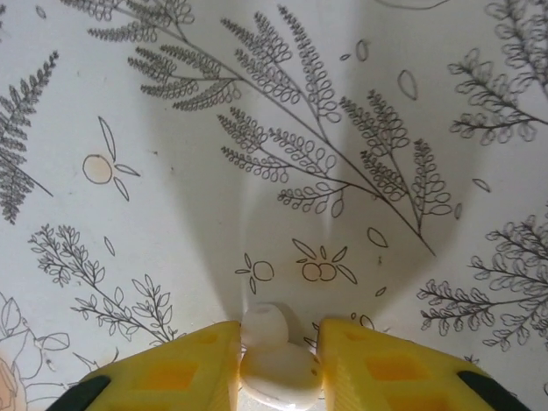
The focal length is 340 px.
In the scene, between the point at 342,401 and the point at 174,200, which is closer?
the point at 342,401

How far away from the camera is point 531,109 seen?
0.076 meters

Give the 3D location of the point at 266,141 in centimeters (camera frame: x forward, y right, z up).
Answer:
(8.5, -0.2, 1.6)

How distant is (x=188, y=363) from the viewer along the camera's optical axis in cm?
7.1

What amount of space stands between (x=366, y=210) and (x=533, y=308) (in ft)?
0.159

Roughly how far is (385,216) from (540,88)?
0.044 m

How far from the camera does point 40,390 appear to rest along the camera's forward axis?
10.9 cm

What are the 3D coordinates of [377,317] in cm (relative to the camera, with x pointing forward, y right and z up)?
(9.0, 2.7, -3.0)

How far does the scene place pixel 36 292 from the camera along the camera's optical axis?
0.102 m

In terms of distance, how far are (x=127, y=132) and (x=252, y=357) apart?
0.067 meters

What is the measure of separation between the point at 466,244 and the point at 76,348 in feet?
0.376

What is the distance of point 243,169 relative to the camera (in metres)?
0.087

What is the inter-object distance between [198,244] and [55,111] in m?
0.052

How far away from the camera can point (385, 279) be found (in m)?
0.087

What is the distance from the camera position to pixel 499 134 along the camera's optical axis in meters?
0.077

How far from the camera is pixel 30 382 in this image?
109 millimetres

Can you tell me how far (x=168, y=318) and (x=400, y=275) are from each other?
0.213 ft

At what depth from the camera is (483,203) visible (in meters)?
0.081

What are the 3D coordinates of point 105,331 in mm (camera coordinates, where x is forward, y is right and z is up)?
(101, -50, -38)

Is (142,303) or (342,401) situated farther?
(142,303)
